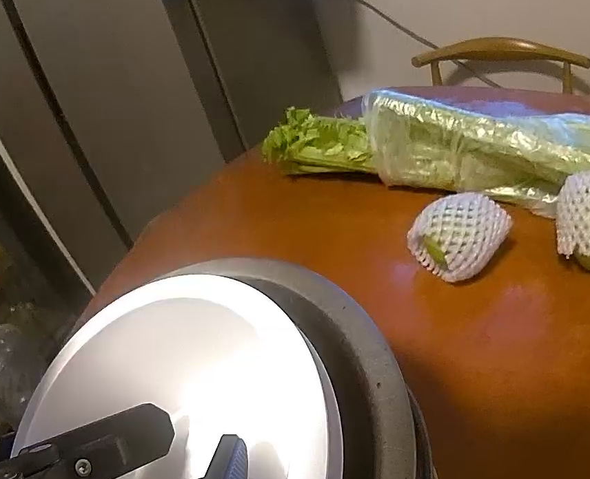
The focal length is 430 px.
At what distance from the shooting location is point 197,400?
0.13 m

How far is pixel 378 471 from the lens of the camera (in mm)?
75

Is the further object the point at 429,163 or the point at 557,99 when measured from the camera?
the point at 557,99

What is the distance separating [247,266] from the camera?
135 mm

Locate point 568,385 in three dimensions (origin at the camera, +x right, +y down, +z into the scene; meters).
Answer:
(0.145, 0.070, 0.182)

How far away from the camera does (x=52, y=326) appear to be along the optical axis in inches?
63.18

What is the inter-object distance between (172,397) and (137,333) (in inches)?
1.03

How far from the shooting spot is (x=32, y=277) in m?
1.53

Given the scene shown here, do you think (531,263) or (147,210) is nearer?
(531,263)

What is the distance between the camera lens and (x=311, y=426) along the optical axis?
7.6 centimetres

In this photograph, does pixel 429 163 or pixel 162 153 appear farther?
pixel 162 153

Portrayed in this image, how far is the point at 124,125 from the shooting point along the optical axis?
36.68 inches

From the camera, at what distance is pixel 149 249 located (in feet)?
1.37

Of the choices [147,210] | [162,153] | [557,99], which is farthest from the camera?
[147,210]

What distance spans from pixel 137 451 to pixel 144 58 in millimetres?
850

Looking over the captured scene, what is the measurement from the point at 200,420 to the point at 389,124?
27.6cm

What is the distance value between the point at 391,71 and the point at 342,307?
4.367ft

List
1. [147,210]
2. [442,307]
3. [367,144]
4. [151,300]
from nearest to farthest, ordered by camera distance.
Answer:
1. [151,300]
2. [442,307]
3. [367,144]
4. [147,210]

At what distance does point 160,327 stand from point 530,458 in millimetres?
173

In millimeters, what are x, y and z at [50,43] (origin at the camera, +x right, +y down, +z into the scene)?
(-586, -518, 841)

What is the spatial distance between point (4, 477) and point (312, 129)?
369 millimetres

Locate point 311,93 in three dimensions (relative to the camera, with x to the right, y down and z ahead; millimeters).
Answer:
(46, -443, 1226)

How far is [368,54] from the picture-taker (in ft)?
4.16
